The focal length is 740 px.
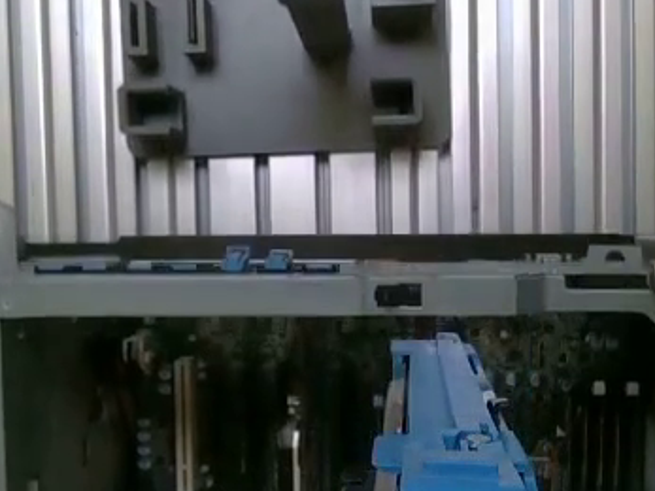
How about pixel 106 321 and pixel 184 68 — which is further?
pixel 184 68

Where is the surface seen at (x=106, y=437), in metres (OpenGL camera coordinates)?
(-0.130, -0.114, -0.444)

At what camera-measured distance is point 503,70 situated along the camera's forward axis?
1.548ft

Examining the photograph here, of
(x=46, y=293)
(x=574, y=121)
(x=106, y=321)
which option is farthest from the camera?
(x=574, y=121)

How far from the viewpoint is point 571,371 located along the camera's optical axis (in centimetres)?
45.1

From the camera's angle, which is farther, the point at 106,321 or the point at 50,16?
the point at 50,16

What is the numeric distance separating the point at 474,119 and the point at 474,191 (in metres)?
0.046

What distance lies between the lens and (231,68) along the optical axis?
47.9cm

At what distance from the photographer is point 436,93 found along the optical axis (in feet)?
1.540

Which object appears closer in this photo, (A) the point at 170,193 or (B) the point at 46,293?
(B) the point at 46,293

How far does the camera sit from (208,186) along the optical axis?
487 mm

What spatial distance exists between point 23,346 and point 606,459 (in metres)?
0.344

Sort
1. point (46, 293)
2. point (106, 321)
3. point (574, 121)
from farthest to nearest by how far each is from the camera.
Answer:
point (574, 121)
point (106, 321)
point (46, 293)

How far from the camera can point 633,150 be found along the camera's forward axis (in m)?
0.466

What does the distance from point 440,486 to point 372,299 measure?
0.679 ft

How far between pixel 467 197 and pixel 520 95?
0.074 m

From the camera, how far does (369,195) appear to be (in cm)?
48.0

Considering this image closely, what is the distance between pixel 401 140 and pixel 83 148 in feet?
0.674

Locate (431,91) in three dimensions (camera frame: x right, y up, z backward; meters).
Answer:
(0.066, 0.098, -0.469)

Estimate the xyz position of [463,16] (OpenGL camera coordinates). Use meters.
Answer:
(0.088, 0.147, -0.474)

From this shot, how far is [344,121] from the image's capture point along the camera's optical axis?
1.557ft

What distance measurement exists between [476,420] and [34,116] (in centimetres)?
43.2

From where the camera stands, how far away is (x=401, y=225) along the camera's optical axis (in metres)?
0.478
